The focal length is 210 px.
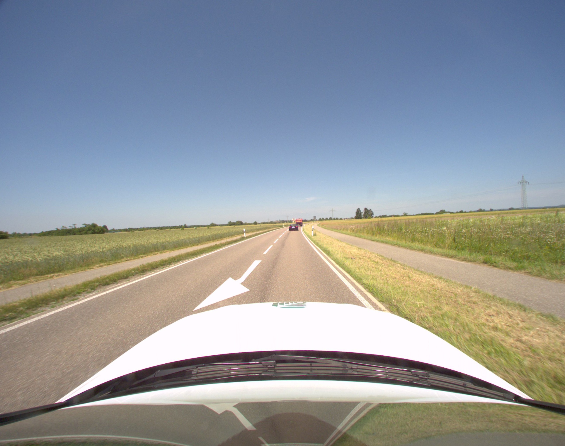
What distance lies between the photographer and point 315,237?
20002 mm

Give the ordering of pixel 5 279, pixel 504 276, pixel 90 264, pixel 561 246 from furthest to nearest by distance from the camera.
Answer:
pixel 90 264 > pixel 5 279 > pixel 561 246 > pixel 504 276

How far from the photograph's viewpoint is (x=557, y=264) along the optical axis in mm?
6648

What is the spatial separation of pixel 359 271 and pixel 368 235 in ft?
59.5

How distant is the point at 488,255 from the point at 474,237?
4856mm

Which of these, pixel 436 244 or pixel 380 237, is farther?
pixel 380 237

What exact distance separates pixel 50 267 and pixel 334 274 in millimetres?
13308

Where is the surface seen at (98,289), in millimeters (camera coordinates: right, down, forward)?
(-4626, 1644, 5210)

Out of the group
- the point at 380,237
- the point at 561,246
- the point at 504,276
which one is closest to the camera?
the point at 504,276

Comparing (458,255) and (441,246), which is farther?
(441,246)

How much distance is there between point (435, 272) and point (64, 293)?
10183 mm

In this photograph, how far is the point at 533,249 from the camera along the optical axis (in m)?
8.56

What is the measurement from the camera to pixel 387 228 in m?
22.8

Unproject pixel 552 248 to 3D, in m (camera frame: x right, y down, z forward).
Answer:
(9.49, 0.95, 7.54)

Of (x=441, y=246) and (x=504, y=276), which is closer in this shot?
(x=504, y=276)

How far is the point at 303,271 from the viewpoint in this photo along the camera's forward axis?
21.5 feet

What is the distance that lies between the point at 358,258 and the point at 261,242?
32.3ft

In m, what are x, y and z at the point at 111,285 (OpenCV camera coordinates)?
(-4.54, 1.63, 5.48)

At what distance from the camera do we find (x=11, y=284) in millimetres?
7883

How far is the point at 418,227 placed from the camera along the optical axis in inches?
892

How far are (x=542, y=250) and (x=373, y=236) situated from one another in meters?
13.5

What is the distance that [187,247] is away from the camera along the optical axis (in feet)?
68.9

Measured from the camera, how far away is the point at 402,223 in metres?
21.8
